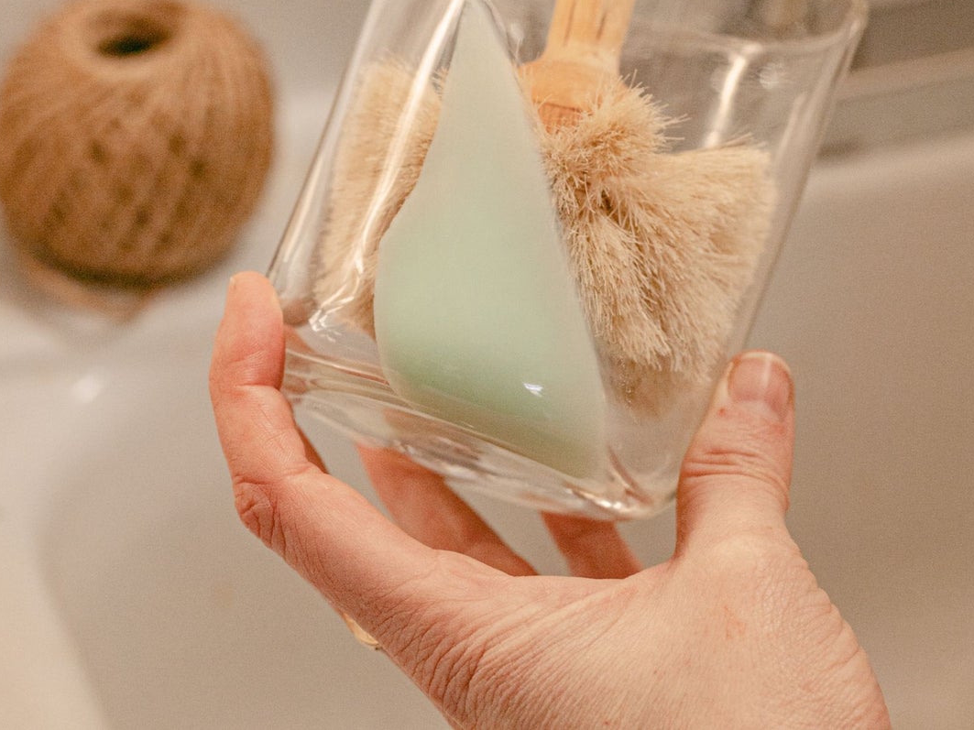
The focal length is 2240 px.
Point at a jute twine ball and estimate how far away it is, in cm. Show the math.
Position in the image: (132, 135)
Edge pixels: (71, 272), (192, 0)
Apparent size = √((192 − 71)² + (272 − 0)²) = 298 px
Actual size ≈ 7.5 cm
Depth = focal length × actual size ÷ apparent size = 2240 × 7.5 ÷ 298 = 56.4 cm
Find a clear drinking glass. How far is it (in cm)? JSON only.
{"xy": [690, 59], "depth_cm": 35.8}
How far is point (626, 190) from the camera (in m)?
0.342
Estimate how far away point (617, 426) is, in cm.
35.9
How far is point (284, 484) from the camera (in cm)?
36.8
